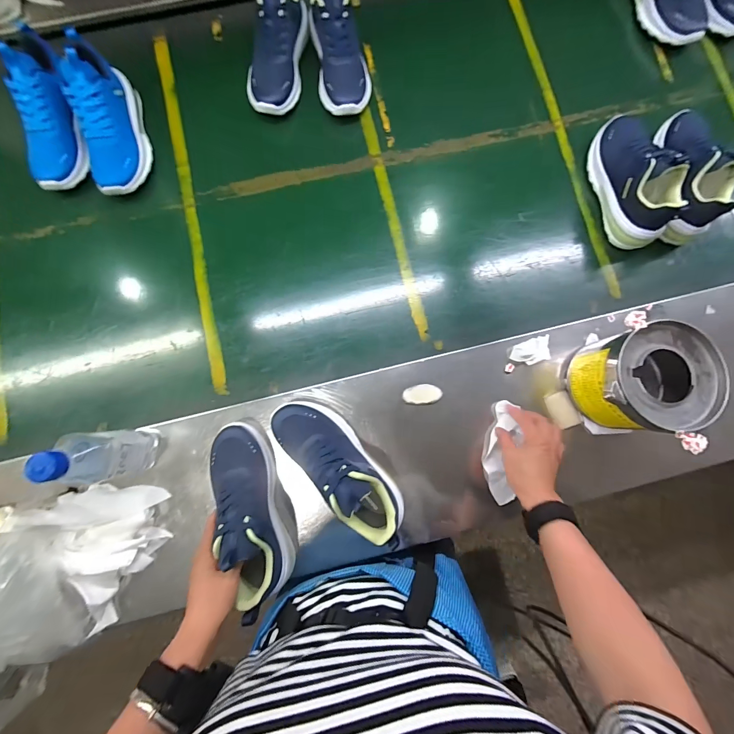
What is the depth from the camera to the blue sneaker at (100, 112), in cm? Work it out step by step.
Opposite edges: (71, 28), (127, 195)
Actual size across the line of sight ≈ 28.4 cm
Size in pixels = sqrt((127 - 71)^2 + (195 - 28)^2) = 176 px
Focal length ≈ 330 px
Distance from the camera = focal length * actual size / size in pixels = 330 * 28.4 / 176 = 53.2 cm
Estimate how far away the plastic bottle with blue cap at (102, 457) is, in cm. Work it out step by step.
Opposite edges: (24, 464), (161, 453)
Actual size across the line of sight ≈ 17.6 cm
Size in pixels = sqrt((161 - 24)^2 + (464 - 453)^2) = 137 px
Distance from the camera = focal length * actual size / size in pixels = 330 * 17.6 / 137 = 42.4 cm
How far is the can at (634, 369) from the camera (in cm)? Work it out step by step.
Opposite edges: (560, 376), (728, 376)
Actual size across the line of sight ≈ 23.8 cm
Size in pixels = 728 - 560 = 168 px
Distance from the camera = focal length * actual size / size in pixels = 330 * 23.8 / 168 = 46.8 cm
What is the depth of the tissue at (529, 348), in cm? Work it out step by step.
Opposite edges: (508, 358), (549, 347)
Actual size across the line of sight ≈ 6.6 cm
Size in pixels = sqrt((549 - 508)^2 + (358 - 347)^2) = 42 px
Distance from the camera = focal length * actual size / size in pixels = 330 * 6.6 / 42 = 51.9 cm
